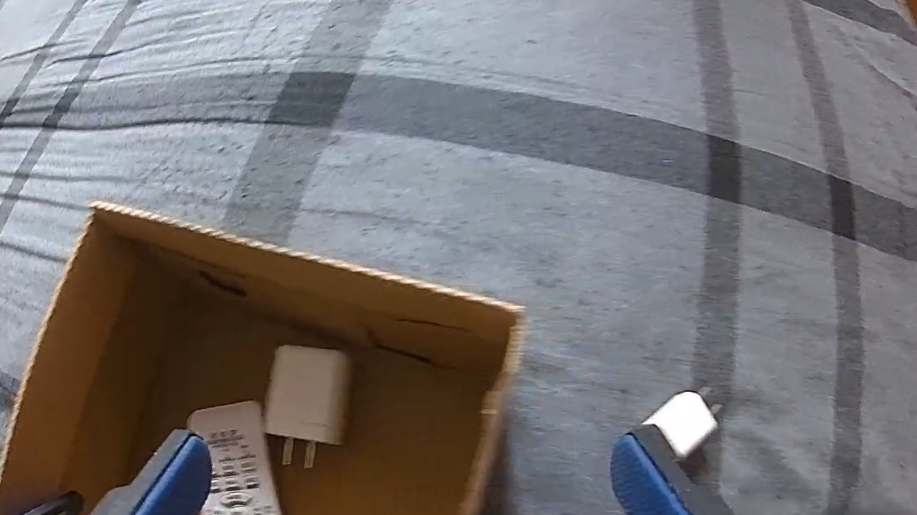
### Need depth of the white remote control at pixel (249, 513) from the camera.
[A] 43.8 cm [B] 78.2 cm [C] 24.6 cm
C

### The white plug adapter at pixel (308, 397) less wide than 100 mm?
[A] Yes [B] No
A

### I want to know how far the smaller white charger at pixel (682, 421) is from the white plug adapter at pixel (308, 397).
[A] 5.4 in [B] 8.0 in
B

